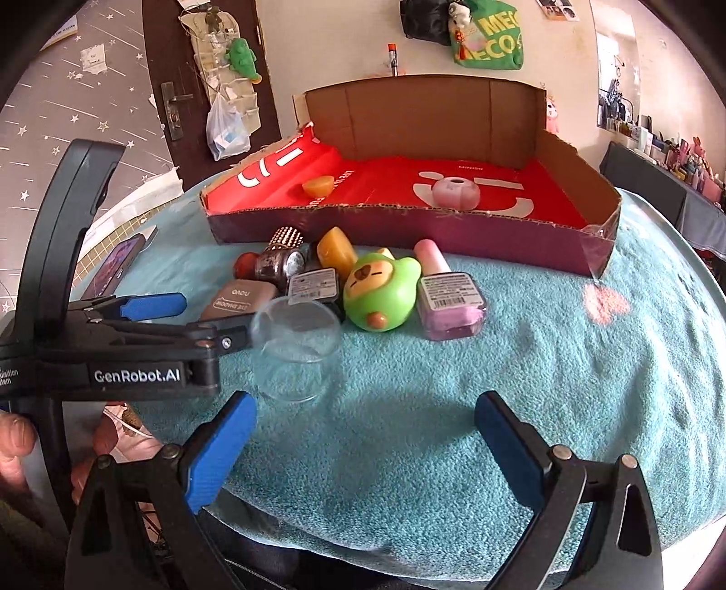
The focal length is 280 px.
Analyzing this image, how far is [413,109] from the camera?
316mm

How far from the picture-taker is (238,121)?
85.3cm

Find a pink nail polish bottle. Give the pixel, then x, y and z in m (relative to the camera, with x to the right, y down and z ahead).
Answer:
(447, 291), at (0.045, -0.013, 0.143)

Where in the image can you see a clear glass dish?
(295, 336)

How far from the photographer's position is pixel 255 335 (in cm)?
13.4

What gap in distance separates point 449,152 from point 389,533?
1.430 ft

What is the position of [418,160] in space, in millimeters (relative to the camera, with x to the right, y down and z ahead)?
(82, -233, 367)

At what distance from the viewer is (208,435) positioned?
0.076 meters

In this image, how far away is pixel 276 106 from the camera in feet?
3.903

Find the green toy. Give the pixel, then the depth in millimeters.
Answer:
(381, 293), 135 millimeters

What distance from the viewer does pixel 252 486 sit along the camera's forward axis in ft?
0.325

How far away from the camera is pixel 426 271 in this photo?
0.169m

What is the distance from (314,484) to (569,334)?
0.517 ft

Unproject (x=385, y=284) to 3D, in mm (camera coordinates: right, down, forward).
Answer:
(11, -15, 136)

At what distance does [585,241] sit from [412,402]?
0.154 m

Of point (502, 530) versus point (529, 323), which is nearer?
point (502, 530)

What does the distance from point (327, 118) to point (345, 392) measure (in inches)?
16.69

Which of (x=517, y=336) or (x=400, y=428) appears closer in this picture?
(x=400, y=428)

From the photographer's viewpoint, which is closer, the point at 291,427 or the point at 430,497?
the point at 430,497

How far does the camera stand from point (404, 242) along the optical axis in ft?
0.663
